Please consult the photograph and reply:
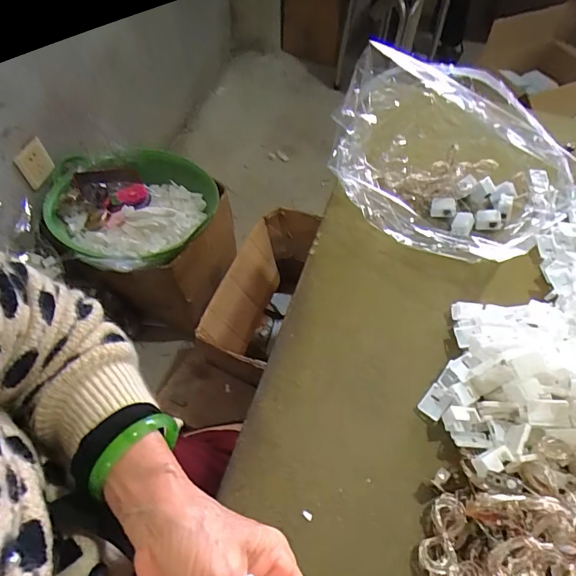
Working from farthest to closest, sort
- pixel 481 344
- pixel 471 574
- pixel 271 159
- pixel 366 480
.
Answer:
pixel 271 159, pixel 481 344, pixel 366 480, pixel 471 574

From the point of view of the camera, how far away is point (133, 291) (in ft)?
3.352

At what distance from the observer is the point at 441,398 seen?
358mm

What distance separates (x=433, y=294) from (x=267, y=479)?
240 millimetres

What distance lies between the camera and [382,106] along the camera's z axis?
0.480m

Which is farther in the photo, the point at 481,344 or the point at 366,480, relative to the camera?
the point at 481,344

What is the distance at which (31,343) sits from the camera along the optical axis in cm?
30.9

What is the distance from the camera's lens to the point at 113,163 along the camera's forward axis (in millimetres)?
1119

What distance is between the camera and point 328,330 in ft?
1.348

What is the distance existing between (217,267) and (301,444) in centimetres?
79.8

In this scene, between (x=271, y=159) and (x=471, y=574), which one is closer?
(x=471, y=574)

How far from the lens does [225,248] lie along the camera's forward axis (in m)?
1.106

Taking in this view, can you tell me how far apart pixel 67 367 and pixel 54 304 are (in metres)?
0.053

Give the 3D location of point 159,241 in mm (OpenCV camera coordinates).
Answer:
(-301, -110, 979)

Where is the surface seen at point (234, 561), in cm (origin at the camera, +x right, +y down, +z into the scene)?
(-3.1, 15.9, 24.3)

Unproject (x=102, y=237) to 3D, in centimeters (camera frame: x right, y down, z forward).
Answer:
(-43.2, -11.7, 97.2)

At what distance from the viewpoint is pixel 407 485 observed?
328 mm

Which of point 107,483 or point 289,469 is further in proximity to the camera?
point 289,469

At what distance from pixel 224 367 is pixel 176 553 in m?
0.645

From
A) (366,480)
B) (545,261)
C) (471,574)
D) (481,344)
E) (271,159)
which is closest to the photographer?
(471,574)

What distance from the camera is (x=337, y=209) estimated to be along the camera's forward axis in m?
0.488

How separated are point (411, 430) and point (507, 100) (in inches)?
13.24

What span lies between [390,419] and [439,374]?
0.061 metres
